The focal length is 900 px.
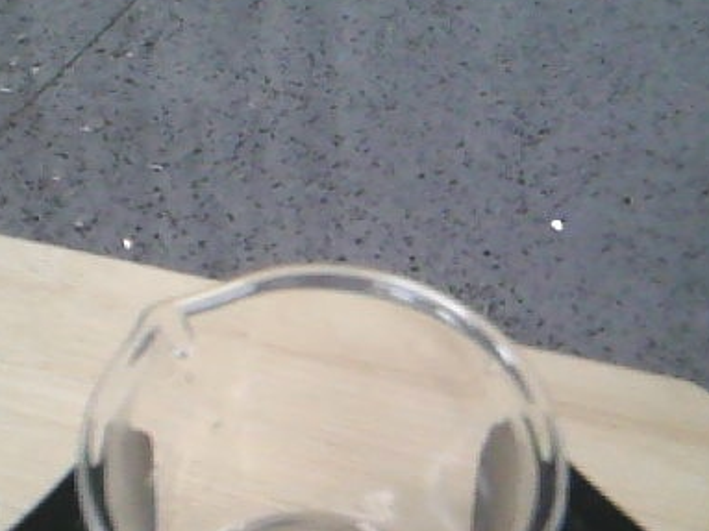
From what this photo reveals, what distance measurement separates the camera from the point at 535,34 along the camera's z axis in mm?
338

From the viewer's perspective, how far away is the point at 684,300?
0.234 meters

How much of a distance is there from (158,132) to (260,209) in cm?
5.2

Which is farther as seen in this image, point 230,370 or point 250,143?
point 250,143

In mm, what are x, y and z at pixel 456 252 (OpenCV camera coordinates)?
(28, -4, 246)

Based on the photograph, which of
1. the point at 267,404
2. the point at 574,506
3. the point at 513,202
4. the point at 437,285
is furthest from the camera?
the point at 513,202

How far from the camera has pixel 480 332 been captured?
0.348ft

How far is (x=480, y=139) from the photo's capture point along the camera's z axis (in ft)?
0.938

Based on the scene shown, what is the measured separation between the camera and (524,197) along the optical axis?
0.265 metres

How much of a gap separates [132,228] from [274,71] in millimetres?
93

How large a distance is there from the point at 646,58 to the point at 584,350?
14.9 cm

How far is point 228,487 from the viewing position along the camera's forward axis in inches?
5.26

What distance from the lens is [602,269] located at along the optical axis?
242 mm

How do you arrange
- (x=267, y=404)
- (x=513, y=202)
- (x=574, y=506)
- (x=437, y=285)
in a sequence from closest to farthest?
(x=574, y=506) < (x=267, y=404) < (x=437, y=285) < (x=513, y=202)

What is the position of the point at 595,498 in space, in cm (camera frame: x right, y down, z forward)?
(2.5, 2.5, 9.7)

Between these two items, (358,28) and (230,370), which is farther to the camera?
(358,28)

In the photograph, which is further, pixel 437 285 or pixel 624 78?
pixel 624 78

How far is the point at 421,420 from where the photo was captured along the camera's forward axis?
11.7cm

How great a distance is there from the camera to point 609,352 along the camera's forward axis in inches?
8.66

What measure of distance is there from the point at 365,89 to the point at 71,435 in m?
0.170

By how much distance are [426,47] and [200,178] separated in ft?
0.357

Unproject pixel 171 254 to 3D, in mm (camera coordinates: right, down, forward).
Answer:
(-49, -3, 242)

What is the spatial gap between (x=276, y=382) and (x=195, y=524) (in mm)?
32
